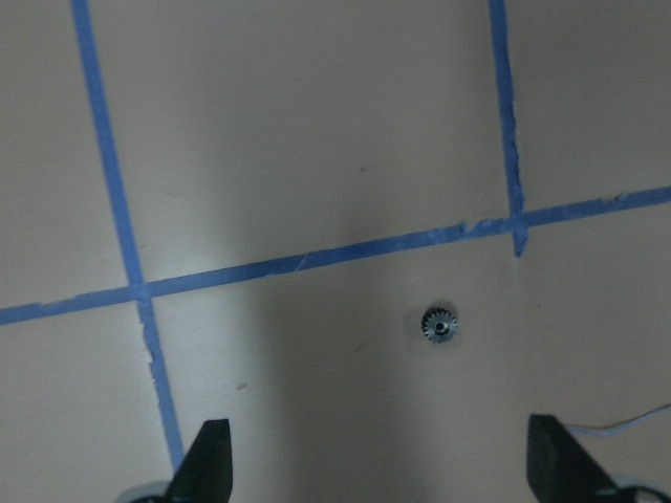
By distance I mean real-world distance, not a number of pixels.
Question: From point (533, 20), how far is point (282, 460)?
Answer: About 32 centimetres.

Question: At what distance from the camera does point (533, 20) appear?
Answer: About 29 centimetres.

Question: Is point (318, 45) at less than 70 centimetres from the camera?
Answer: Yes.

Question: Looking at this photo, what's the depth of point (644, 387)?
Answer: About 33 centimetres.

